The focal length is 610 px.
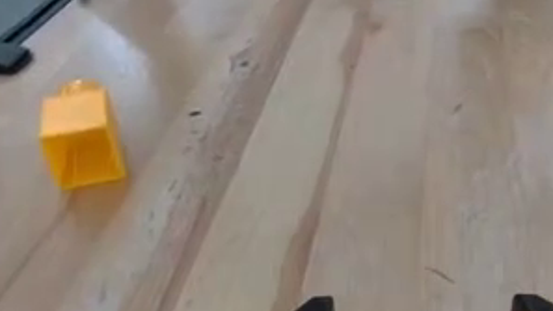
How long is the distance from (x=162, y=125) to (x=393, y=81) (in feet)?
0.451

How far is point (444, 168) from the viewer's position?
294 mm

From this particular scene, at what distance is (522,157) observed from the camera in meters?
0.295

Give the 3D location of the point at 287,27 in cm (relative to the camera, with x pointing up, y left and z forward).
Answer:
(8.9, -0.9, 43.6)

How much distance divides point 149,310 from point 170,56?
0.696 feet

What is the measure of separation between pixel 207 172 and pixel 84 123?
0.060m

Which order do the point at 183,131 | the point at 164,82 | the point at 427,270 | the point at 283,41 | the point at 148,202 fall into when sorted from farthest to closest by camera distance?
the point at 283,41 → the point at 164,82 → the point at 183,131 → the point at 148,202 → the point at 427,270

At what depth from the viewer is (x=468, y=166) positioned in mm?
293

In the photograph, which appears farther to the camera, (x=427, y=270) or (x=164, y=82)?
(x=164, y=82)

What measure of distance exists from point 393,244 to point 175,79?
7.57 inches

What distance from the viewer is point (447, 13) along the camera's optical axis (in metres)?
0.437

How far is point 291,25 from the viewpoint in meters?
0.439

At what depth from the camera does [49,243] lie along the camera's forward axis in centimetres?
27.8

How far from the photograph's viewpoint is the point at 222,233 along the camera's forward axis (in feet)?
0.890

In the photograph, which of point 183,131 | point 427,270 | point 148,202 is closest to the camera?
point 427,270

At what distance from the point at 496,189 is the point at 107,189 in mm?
188

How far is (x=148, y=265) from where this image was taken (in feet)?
0.852

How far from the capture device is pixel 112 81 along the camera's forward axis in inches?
15.41

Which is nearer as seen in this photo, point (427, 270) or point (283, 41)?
point (427, 270)

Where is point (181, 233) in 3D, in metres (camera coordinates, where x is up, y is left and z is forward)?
(-0.035, 0.041, 0.274)

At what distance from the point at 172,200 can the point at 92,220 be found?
0.119 ft

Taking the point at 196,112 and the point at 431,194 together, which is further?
the point at 196,112

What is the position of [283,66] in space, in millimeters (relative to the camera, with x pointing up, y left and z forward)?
(56, -6, 391)
